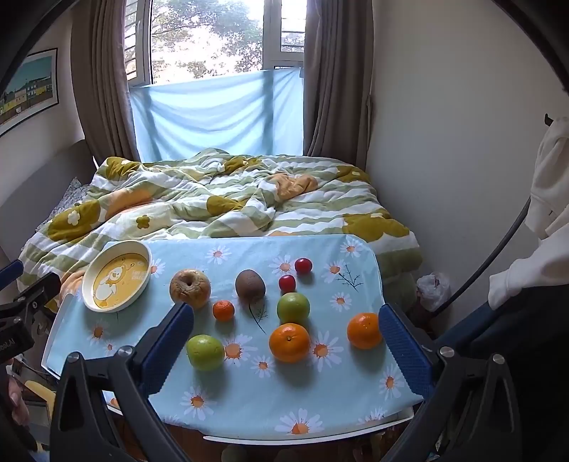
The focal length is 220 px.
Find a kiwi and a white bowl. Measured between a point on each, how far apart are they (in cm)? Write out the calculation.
Kiwi: pixel (249, 286), depth ≈ 35.4 cm
White bowl: pixel (127, 278), depth ≈ 38.1 cm
Difference across the image ≈ 28.4 cm
Depth difference = 38.1 − 35.4 = 2.7 cm
Total distance = √(difference across the image² + depth difference²) = √(28.4² + 2.7²) = 28.5 cm
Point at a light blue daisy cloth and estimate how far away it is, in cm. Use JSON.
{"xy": [344, 388], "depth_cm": 25.4}
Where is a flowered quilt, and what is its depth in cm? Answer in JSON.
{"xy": [143, 191], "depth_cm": 87.5}
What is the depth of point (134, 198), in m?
0.854
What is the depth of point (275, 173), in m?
1.081
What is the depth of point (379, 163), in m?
1.171
